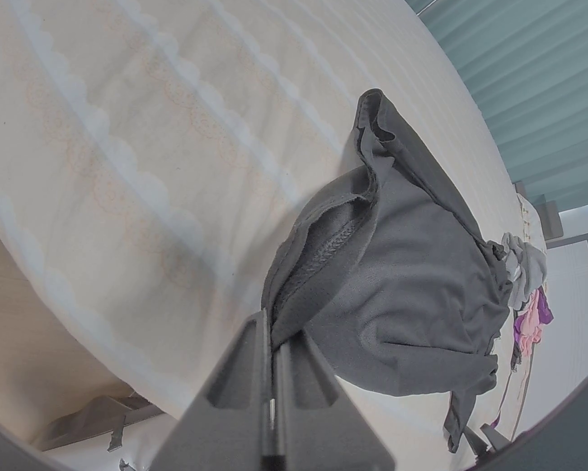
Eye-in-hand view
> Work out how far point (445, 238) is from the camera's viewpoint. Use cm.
It's about 30.7 cm away.
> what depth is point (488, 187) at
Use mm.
585 mm or so.
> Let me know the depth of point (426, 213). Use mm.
That's 287 mm.
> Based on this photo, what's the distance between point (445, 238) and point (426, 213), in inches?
The distance is about 2.3 in.
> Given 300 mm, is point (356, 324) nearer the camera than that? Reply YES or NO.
YES
